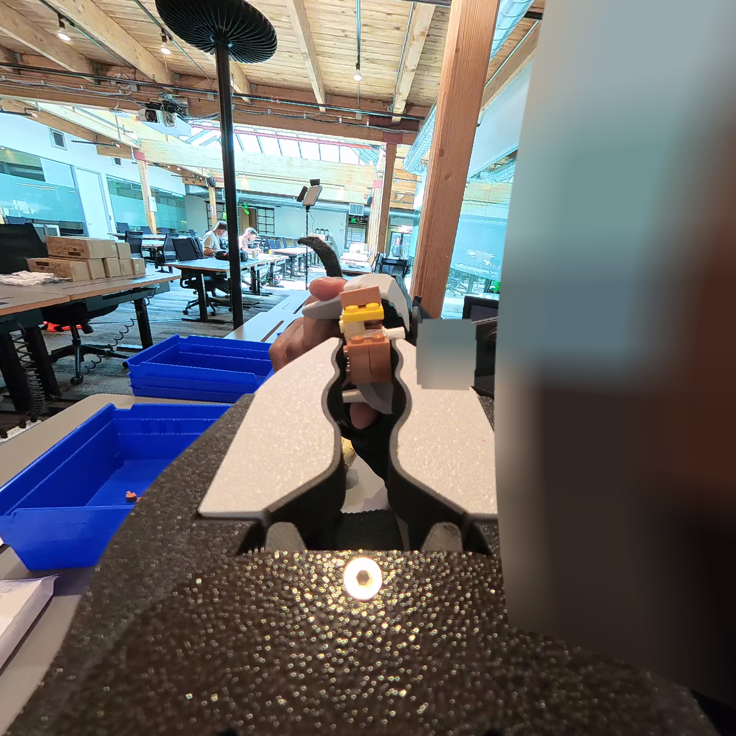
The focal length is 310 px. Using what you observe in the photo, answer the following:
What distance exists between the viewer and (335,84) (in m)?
4.827

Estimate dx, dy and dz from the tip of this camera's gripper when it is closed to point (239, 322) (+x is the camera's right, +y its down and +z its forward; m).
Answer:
(-0.656, -0.222, 1.430)

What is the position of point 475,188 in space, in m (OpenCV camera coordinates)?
(1.678, -2.809, 4.819)

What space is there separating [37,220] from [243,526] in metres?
7.573

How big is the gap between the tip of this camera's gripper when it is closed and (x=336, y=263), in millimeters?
100

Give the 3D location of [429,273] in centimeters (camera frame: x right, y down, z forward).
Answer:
(34.0, -51.9, 169.5)

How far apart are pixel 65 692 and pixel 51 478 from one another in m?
0.483

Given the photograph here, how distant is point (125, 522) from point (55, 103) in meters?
7.722

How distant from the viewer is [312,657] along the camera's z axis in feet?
0.135

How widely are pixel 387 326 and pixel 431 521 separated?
136 mm

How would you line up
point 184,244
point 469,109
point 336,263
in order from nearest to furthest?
point 336,263
point 469,109
point 184,244

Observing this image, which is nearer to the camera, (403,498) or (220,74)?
(403,498)

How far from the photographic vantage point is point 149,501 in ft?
0.210

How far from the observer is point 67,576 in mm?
340

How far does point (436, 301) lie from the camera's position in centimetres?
174.8

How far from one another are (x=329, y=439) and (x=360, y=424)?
0.109 metres

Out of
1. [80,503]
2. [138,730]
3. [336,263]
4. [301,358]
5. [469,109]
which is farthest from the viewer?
[469,109]

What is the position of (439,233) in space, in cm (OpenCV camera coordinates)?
(37.8, -70.7, 162.5)

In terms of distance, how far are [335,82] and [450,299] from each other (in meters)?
3.768

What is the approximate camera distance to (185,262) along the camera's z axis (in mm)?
4197

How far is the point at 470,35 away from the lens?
132.8cm

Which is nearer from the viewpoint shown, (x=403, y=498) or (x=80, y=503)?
(x=403, y=498)

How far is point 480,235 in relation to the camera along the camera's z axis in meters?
4.562

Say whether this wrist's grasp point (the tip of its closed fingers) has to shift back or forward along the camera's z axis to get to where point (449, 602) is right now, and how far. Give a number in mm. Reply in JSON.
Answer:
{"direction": "back", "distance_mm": 97}

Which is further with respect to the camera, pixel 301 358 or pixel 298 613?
pixel 301 358

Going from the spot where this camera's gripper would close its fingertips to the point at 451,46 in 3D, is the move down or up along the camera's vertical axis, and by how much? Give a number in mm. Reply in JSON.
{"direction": "up", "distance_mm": 1438}

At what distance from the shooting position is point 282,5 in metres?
3.303
